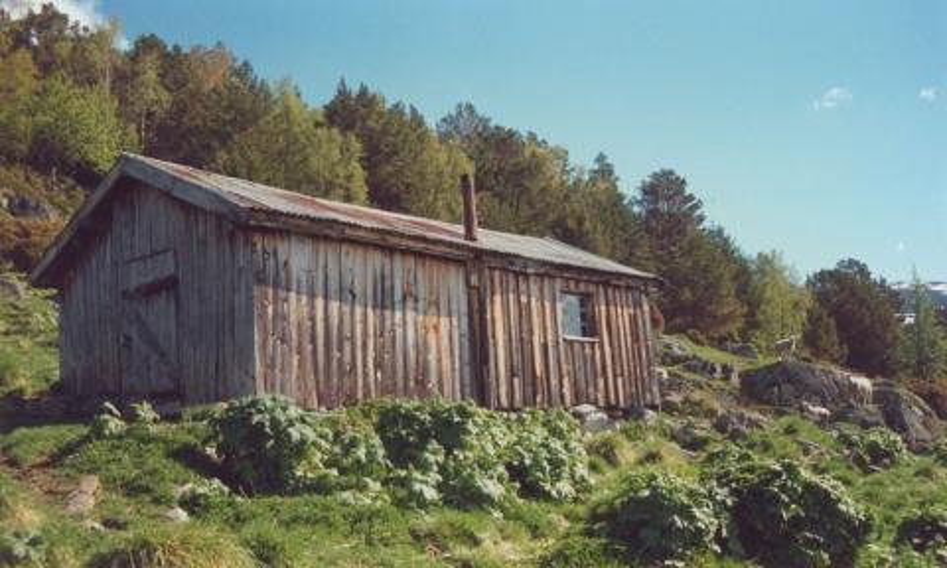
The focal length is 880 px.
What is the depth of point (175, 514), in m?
9.141
